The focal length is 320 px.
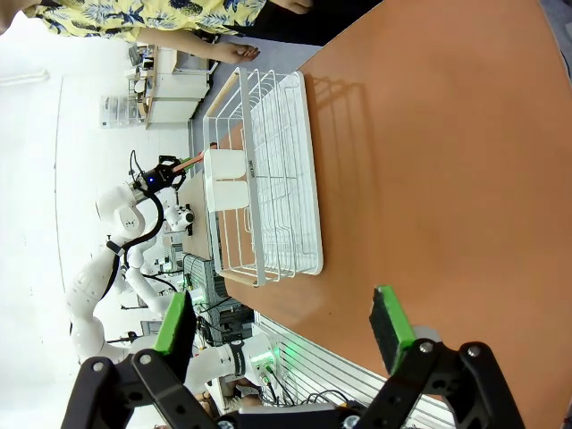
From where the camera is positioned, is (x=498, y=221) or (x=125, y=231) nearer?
(x=498, y=221)

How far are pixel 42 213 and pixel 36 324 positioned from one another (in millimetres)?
1447

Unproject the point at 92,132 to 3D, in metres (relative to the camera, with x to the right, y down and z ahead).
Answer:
(-2.560, -1.162, 3.628)

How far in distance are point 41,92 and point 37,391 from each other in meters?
4.062

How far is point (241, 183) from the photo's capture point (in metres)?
0.784

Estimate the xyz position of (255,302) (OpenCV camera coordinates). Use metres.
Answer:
(-0.101, 0.263, 1.017)

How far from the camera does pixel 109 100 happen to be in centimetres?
366.8

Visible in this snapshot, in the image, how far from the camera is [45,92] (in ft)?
10.725

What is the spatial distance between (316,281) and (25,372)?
4.602 meters

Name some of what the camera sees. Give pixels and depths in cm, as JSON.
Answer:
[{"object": "table", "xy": [447, 179], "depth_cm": 36.8}, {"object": "rack", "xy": [269, 179], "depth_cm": 74.2}]

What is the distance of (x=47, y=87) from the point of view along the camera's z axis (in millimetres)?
3282

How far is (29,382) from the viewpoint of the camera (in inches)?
115.46

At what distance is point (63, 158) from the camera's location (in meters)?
3.429

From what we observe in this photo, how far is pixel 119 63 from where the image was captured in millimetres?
3746

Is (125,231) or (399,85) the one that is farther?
(125,231)

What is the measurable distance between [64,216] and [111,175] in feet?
2.693

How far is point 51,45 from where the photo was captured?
3.140 m

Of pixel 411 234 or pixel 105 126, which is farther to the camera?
pixel 105 126
